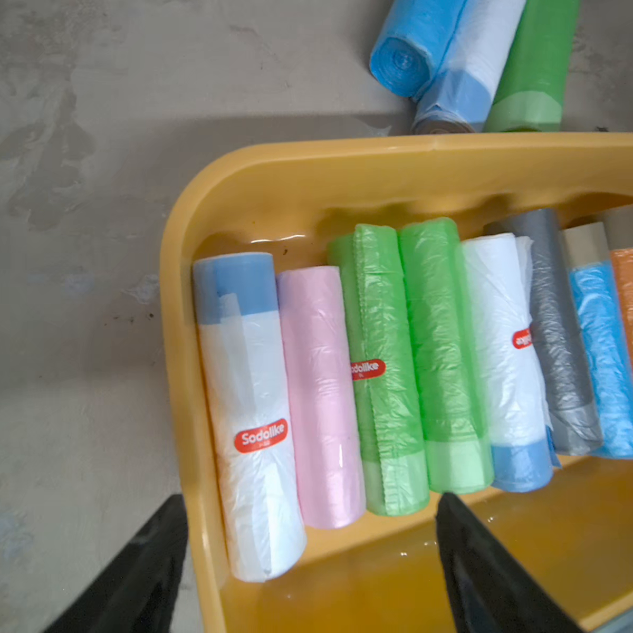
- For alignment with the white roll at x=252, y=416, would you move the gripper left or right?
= left
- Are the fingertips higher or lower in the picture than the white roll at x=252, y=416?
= lower
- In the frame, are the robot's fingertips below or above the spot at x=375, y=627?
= above
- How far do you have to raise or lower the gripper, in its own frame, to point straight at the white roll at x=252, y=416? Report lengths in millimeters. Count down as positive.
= 33
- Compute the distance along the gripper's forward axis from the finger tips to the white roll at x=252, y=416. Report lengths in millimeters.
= 67
